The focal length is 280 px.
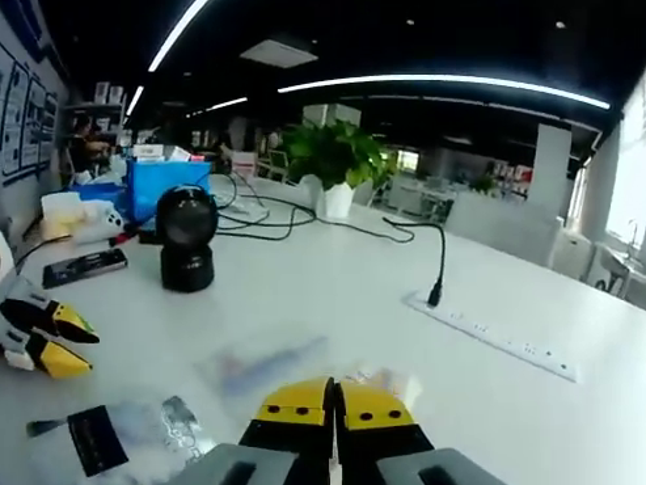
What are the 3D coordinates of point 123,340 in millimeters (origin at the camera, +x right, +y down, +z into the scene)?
(-214, 101, 225)

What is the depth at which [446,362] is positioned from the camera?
0.268m

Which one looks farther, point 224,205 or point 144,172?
point 224,205

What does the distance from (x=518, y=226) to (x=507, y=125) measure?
4.705m

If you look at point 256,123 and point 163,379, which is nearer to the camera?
point 163,379

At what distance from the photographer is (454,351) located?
0.937 ft

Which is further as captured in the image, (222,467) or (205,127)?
(205,127)

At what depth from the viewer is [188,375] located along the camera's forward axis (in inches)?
8.22

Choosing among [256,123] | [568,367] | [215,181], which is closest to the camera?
[568,367]

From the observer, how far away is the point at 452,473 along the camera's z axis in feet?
0.140

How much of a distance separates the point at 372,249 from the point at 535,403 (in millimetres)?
470

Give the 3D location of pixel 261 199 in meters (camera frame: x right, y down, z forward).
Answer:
(-0.232, -0.159, 1.019)

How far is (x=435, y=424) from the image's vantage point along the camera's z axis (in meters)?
0.185

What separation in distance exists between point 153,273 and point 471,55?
383.1cm

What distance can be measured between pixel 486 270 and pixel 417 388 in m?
0.464

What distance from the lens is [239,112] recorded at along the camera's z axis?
5447 mm

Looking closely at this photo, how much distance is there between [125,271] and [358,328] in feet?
1.198

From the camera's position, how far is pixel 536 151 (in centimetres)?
366.8

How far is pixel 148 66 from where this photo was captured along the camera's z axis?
376.4 centimetres

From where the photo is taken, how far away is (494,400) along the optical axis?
0.205m

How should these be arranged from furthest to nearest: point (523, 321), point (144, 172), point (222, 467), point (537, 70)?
point (537, 70), point (144, 172), point (523, 321), point (222, 467)

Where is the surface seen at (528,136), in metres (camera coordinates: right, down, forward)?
(3.754, -1.996, 3.826)

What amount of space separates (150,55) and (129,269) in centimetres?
527.0
